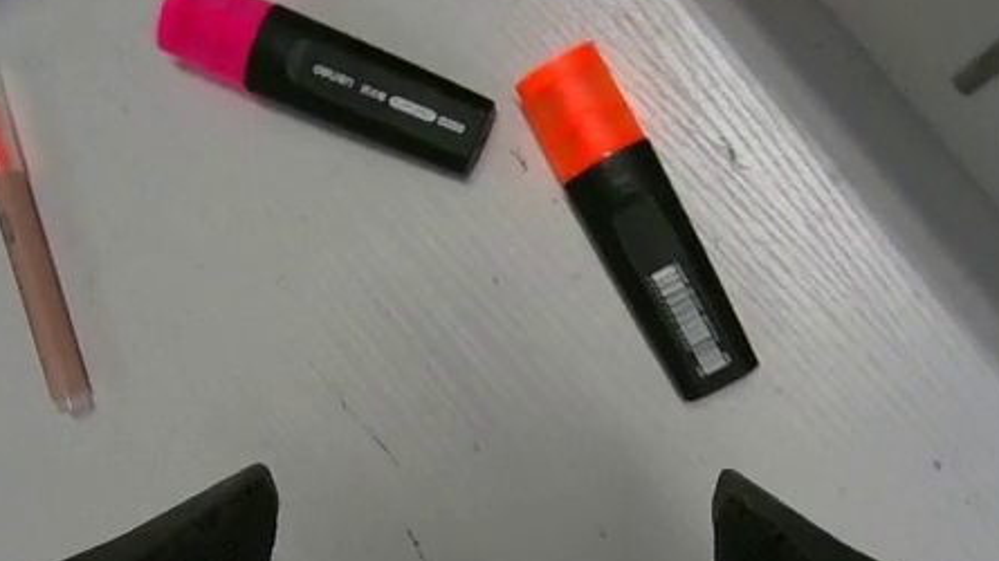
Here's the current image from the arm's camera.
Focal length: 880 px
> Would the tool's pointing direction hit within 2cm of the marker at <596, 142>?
No
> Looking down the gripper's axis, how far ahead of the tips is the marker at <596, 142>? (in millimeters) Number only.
128
